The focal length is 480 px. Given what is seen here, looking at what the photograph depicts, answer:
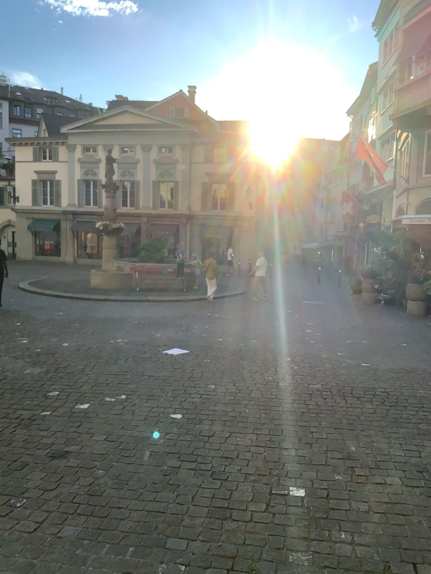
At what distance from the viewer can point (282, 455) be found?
10.5 ft

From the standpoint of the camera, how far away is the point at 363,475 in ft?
9.60

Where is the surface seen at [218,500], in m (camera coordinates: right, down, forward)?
(0.02, 1.19, 2.61)

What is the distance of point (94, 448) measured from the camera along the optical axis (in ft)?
10.7

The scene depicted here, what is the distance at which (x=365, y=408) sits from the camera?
13.5ft

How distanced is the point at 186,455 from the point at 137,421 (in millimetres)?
735

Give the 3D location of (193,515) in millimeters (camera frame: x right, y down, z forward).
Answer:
(-110, 1204, 2463)

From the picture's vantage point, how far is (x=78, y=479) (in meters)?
2.83

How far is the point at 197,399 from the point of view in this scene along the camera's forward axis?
171 inches

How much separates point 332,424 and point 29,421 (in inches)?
93.5

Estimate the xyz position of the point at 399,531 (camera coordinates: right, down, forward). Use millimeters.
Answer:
(905, 1228, 2354)

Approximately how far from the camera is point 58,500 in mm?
2605

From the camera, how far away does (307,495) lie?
267 cm

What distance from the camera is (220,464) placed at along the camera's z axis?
3.04 metres
